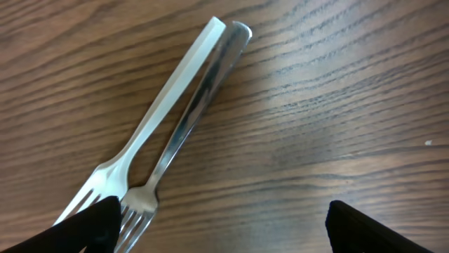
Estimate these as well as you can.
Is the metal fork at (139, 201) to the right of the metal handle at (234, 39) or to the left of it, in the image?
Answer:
left
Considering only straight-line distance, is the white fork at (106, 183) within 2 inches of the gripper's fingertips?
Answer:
no
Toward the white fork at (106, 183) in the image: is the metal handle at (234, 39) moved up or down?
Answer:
down
